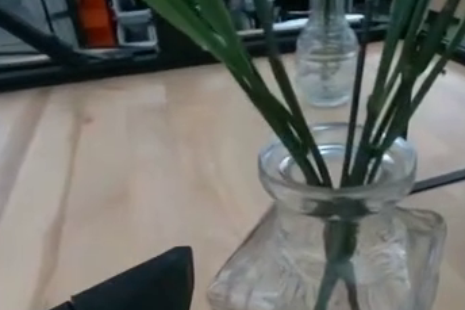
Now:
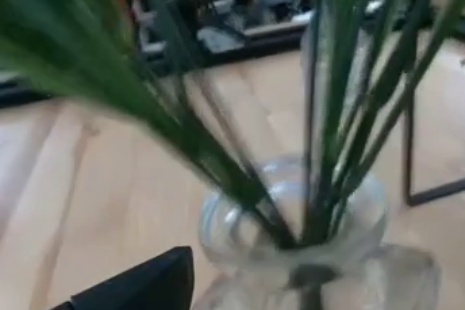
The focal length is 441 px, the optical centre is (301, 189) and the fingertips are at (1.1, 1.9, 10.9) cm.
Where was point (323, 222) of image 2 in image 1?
[360, 173]
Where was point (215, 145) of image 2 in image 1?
[272, 98]
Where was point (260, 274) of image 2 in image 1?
[306, 202]
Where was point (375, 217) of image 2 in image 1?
[407, 169]
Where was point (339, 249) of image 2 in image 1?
[375, 189]
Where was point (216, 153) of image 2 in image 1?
[273, 105]
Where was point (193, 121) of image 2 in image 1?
[256, 74]
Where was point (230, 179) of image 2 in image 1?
[284, 132]
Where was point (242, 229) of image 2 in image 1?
[293, 171]
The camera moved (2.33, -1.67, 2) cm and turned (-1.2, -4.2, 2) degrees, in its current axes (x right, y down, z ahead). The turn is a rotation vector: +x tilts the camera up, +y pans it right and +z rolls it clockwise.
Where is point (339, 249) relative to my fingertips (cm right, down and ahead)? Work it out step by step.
Match in image 1: (375, 189)
Lens distortion: small
Corrected for the turn = (375, 189) rotated by (1.2, 4.2, -2) degrees = (409, 176)
Shift in y = 176 - 249 = -73 px
Pixels from centre = 176 - 189 = -13 px
Depth = (focal length * move down - pixels from centre * move ahead) / shift = (441 * (-1.67) - (-13) * 2) / (-73) = (-736.47 - (-26)) / (-73) = -710.47 / (-73) = 9.7 cm
Right of the camera = (x - centre x) * depth / focal length = (339 - 301) * 9.7 / 441 = 0.8 cm
Down from the camera = (y - centre y) * depth / focal length = (249 - 189) * 9.7 / 441 = 1.3 cm
Offset = (right, down, depth) - fingertips = (0.8, 1.3, 9.7) - (1.1, 1.9, 10.9) = (-0.3, -0.6, -1.2) cm
Between the fingers? yes
